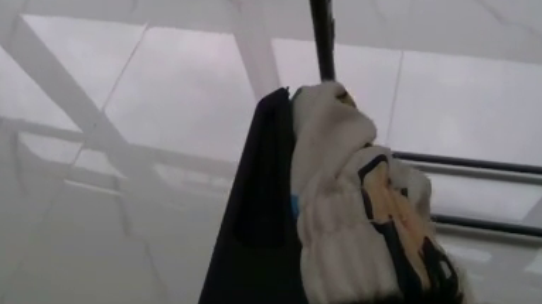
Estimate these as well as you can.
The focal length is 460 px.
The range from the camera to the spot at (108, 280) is 4 feet.
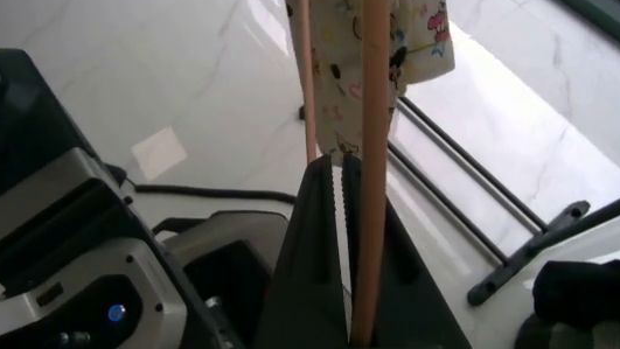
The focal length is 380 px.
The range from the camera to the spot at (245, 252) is 3 feet.
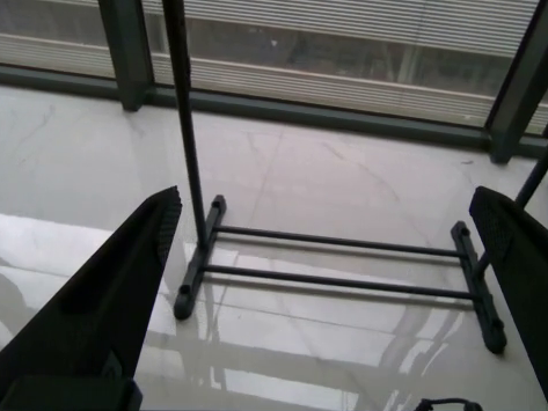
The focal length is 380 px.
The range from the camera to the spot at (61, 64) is 5 feet.
